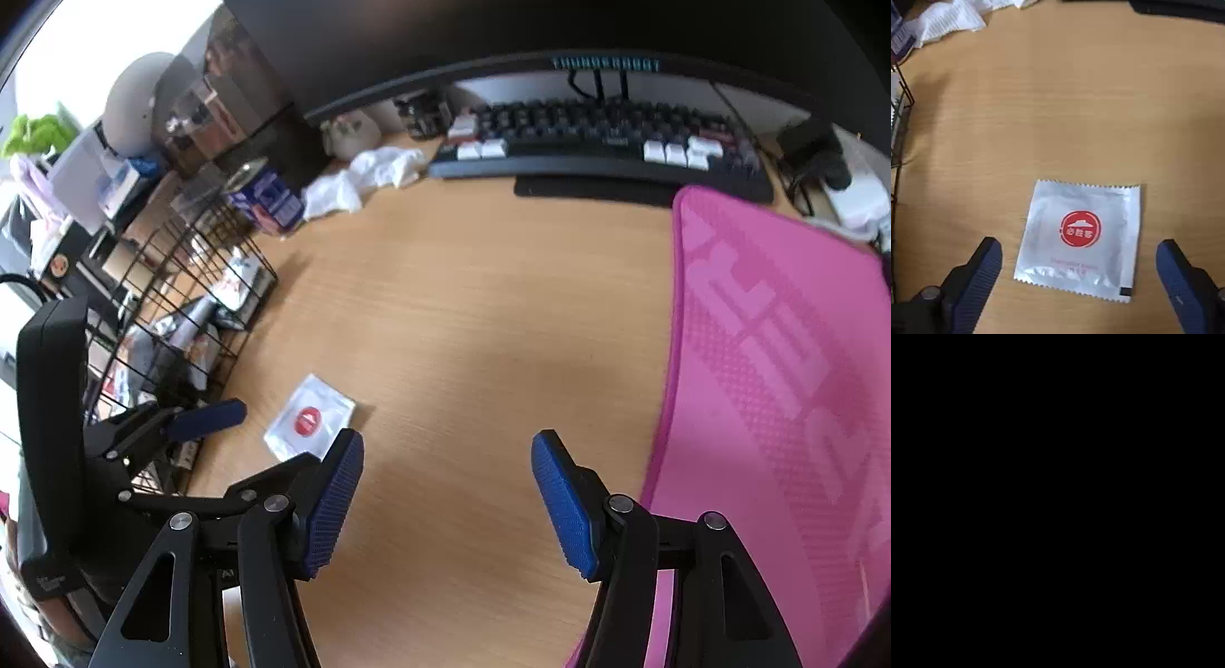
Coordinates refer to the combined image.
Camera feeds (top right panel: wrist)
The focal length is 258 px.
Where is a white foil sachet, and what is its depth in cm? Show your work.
Position in the image: (1078, 240)
Endpoints: (1026, 227), (1136, 245)
Span in the image = sqrt((1136 - 1026)**2 + (245 - 227)**2) = 111 px
Real span ~ 6.3 cm
Distance = focal length * real span / span in the image = 258 * 6.3 / 111 = 14.6 cm
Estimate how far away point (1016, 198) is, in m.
0.150
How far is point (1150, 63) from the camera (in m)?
0.195
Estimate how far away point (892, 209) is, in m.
0.147
